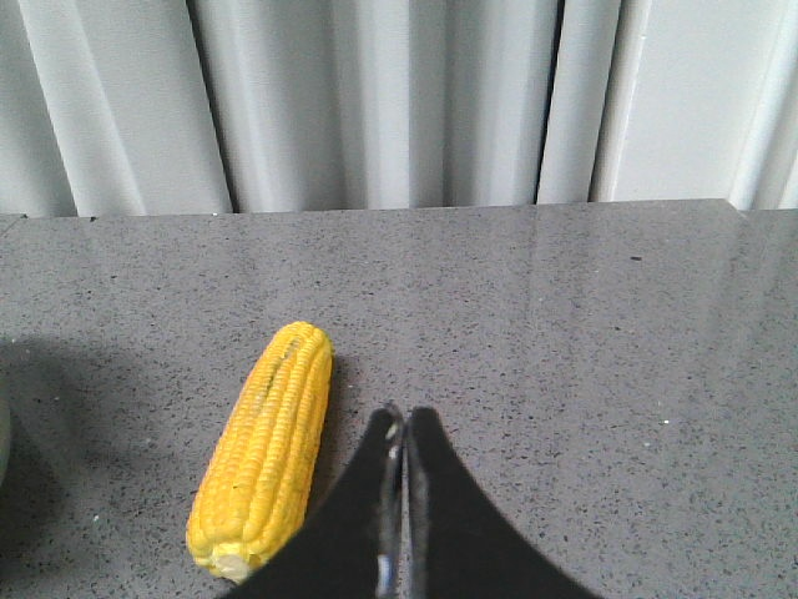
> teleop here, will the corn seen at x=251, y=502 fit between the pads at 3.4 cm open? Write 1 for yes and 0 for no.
0
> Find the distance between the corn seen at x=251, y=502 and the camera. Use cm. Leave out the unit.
26.3
